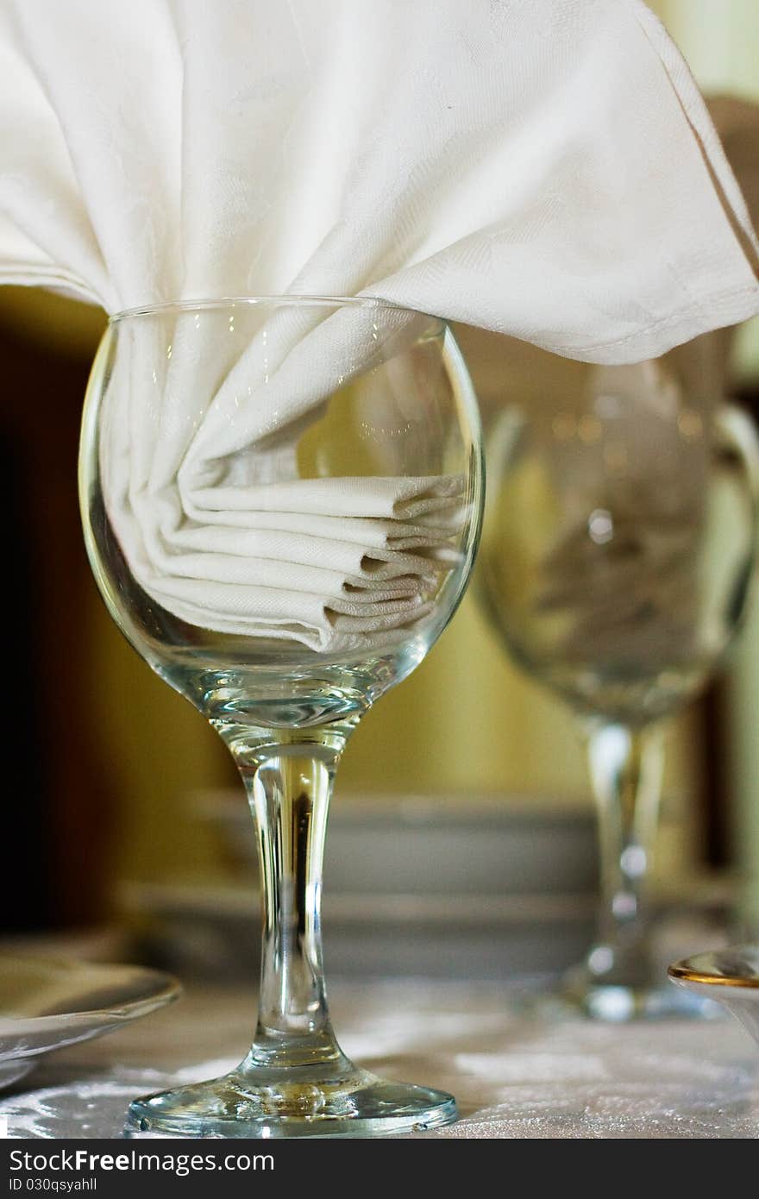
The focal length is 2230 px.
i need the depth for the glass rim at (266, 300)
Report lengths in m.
approx. 0.459 meters
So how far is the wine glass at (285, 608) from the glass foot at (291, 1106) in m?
approx. 0.101 meters
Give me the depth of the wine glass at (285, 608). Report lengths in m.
approx. 0.451 meters
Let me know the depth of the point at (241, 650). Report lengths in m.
approx. 0.457 meters
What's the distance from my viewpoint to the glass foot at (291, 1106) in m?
approx. 0.453 meters
